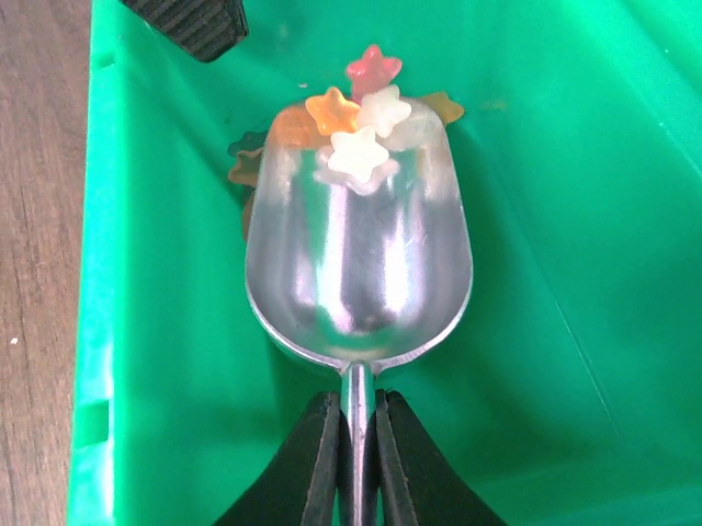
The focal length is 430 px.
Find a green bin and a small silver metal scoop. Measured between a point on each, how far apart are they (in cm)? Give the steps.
Green bin: at (559, 399), depth ≈ 13.0 cm
Small silver metal scoop: at (359, 269), depth ≈ 11.3 cm
Offset in the image plane ≈ 7.4 cm
Depth offset = 13.0 - 11.3 = 1.7 cm
Distance = √(offset in the image plane² + depth offset²) = √(7.4² + 1.7²) = 7.6 cm
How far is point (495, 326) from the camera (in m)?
0.142
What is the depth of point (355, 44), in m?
0.147
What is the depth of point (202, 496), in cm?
8.2
